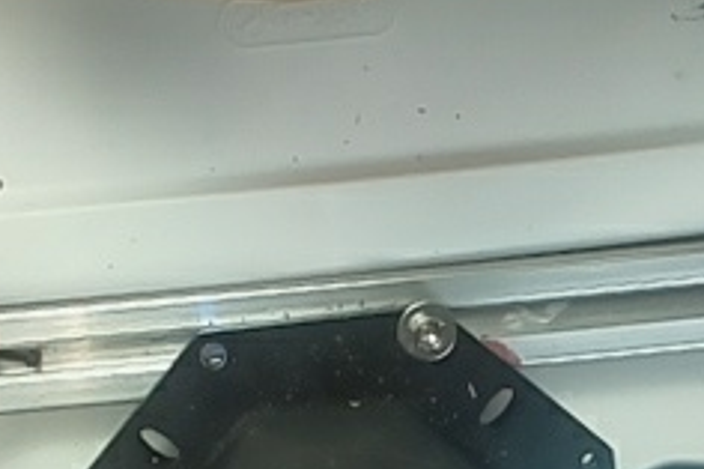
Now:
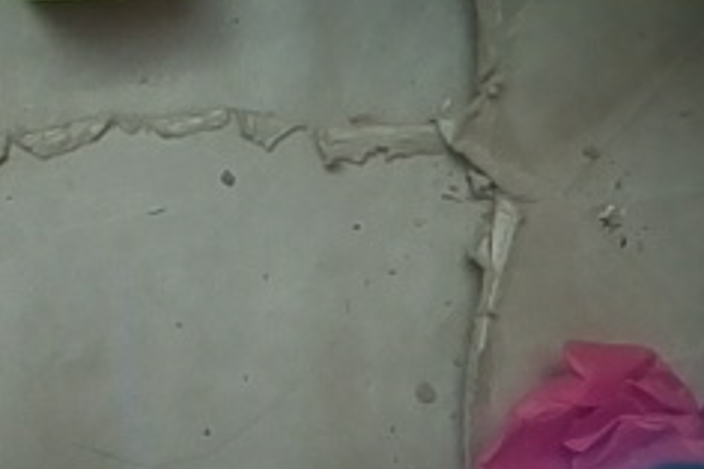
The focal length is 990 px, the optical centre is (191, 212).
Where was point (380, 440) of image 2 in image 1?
out of view
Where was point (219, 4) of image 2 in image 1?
out of view
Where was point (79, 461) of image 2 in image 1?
out of view
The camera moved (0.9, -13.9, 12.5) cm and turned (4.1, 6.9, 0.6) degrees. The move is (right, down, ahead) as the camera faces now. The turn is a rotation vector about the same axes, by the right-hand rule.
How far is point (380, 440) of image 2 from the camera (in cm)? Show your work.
Same point in image 1: out of view, so can't triangulate
Depth ≈ 16.2 cm
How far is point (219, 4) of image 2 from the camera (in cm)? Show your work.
Same point in image 1: out of view, so can't triangulate
Depth ≈ 15.9 cm
